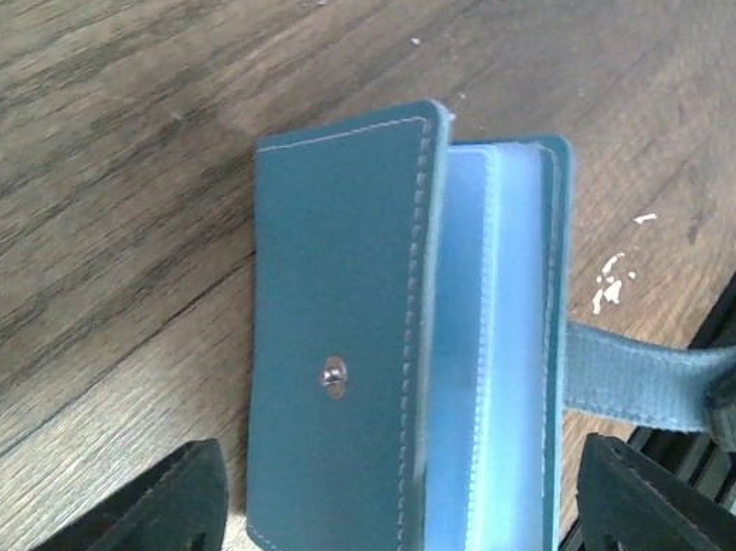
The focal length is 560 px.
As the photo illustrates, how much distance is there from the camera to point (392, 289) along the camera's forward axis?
10.3 cm

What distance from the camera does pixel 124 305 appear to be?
14.0cm

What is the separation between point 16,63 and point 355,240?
86mm

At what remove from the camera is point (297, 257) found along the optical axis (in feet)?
0.433

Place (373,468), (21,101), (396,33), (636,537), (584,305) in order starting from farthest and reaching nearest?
(584,305) > (396,33) > (21,101) > (373,468) > (636,537)

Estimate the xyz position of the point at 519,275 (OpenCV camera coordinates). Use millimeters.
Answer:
(33, 0, 119)

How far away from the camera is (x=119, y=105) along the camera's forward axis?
13.7cm

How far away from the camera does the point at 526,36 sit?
0.205m

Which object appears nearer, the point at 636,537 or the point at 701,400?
the point at 636,537

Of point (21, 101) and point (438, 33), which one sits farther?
point (438, 33)

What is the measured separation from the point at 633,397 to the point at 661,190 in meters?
0.176

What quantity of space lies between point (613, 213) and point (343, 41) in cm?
14.1

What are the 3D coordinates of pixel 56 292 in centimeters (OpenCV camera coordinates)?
(-7.2, 0.4, 13.2)

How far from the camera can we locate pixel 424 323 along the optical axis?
0.320 feet

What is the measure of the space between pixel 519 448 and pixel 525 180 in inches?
2.34

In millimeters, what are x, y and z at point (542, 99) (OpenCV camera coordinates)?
(68, -69, 212)

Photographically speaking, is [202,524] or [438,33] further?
[438,33]

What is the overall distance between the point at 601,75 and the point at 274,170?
0.532 feet

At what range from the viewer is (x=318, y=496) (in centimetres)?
12.3

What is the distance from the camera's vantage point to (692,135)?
267 millimetres

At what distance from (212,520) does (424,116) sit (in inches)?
3.03

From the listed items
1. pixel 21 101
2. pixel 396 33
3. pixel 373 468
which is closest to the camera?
pixel 373 468

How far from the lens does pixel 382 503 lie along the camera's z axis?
0.104 metres
